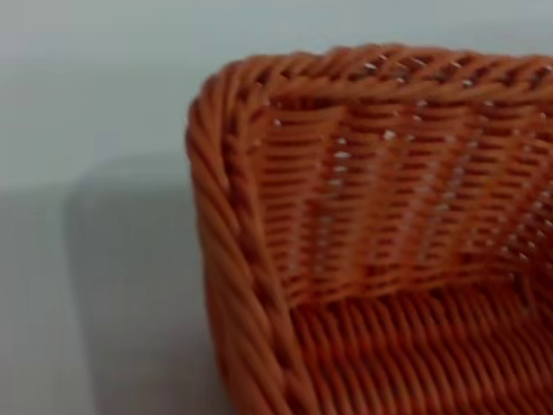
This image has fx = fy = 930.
> Estimate how far the spot at pixel 83,0 lies from the spot at pixel 23,124 in the physical scene.
[A] 9.0 cm
[B] 16.5 cm
A
> Roughly how far is the spot at pixel 174,383 from the spot at pixel 158,104 in the actual scene?
[A] 14.4 cm
[B] 20.3 cm
A
> From where this photo was taken, how far away is the spot at pixel 174,383?
[A] 18.7 cm
[B] 37.4 cm
B
> Camera distance of the spot at pixel 83,0?
[A] 47.2 cm
[B] 25.6 cm
A
> How far from the spot at pixel 197,34 is the spot at pixel 171,98?
[A] 5.0 cm
[B] 2.7 cm
A
> Compute the depth of the spot at pixel 171,98 in camera coordinates.
[A] 45.4 cm
[B] 207.0 cm
[C] 442.3 cm
[D] 96.9 cm
A
